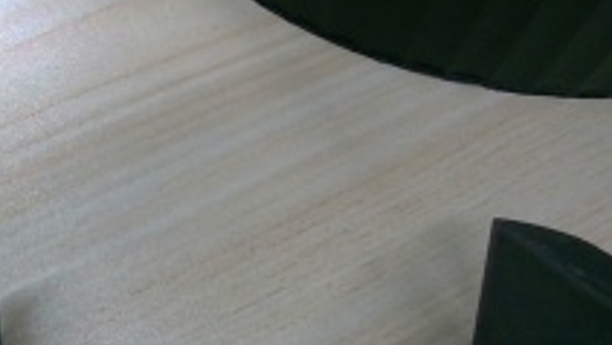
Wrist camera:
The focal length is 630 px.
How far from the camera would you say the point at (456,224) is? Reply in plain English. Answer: Somewhere near 4.8 inches.
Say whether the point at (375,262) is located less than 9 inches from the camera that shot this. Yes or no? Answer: Yes.
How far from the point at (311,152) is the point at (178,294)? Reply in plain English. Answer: Straight line: 1.5 inches.
